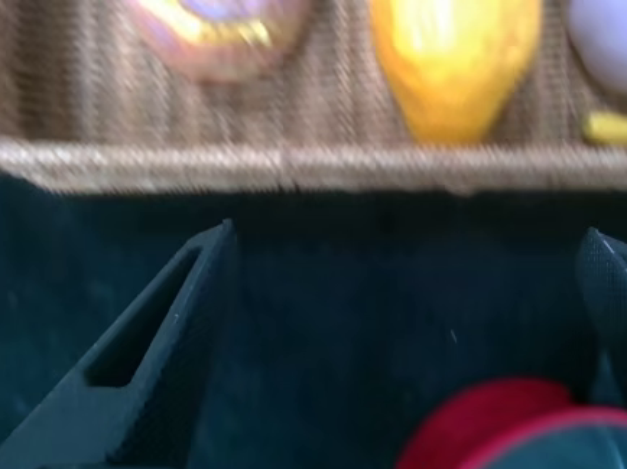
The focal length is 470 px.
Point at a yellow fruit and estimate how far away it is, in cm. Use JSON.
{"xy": [457, 45], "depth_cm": 16.6}
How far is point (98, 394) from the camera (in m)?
0.074
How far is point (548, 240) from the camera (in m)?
0.245
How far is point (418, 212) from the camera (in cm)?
23.8
